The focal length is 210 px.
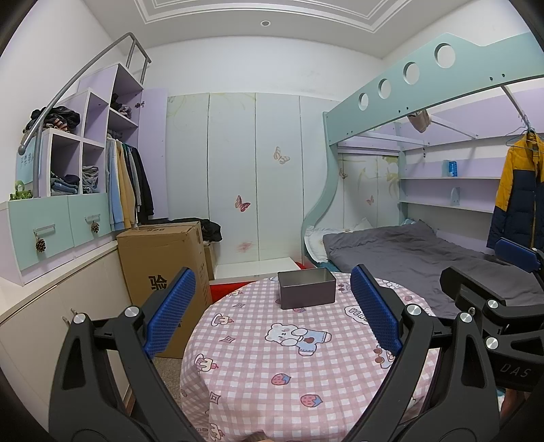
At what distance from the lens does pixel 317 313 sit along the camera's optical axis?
1.483ft

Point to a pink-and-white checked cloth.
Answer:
(272,391)

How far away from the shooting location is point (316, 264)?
1.511 metres

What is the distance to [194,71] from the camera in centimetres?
149.9

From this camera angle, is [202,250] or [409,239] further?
[409,239]

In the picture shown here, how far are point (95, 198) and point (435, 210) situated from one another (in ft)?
8.418

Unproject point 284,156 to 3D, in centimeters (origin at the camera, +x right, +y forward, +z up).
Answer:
(9.1, 171.4, 44.3)

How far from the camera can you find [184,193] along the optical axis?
1584mm

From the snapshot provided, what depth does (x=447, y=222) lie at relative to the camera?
1388mm

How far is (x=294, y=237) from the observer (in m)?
1.797

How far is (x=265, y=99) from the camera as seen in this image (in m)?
1.642

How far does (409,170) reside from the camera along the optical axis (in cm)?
184.0

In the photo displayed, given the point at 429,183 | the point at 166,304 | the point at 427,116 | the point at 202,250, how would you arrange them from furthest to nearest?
1. the point at 429,183
2. the point at 202,250
3. the point at 427,116
4. the point at 166,304

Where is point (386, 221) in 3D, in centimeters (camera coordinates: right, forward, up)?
(116.0, 195.0, -12.0)

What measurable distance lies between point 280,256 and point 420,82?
1.626 meters

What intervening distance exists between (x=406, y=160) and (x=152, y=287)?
8.060 feet

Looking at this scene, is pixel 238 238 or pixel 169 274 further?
pixel 238 238

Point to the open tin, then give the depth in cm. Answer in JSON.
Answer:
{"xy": [307, 288], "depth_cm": 48.0}

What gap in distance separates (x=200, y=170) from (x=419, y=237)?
190.3 cm
